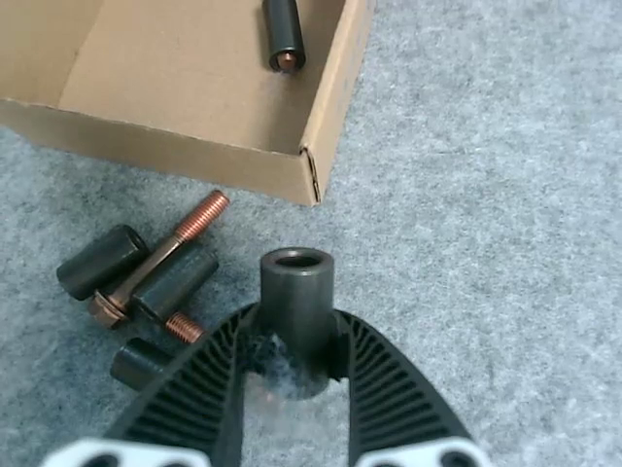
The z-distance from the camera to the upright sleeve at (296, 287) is 11 cm.
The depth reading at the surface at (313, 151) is 15 cm.
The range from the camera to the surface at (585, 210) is 19 cm.
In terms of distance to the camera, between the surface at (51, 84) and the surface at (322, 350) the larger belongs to the surface at (51, 84).
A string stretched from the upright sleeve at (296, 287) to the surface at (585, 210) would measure 15 cm.
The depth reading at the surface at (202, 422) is 8 cm.
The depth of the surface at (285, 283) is 11 cm.
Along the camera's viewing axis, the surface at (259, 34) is 23 cm out.
